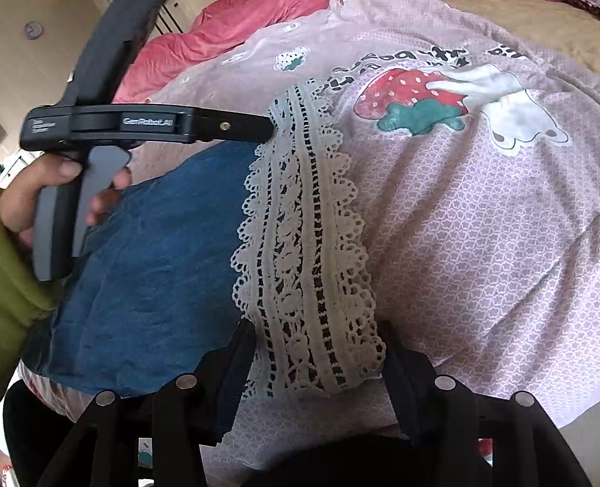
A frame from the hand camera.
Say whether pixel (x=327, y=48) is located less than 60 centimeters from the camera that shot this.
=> yes
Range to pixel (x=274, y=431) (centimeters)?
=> about 11.2 centimeters
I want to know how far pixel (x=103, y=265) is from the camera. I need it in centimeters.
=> about 22.7 centimeters
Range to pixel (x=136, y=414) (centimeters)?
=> about 6.3 centimeters
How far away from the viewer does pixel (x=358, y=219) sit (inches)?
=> about 4.7 inches
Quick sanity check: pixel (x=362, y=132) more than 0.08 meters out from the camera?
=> yes
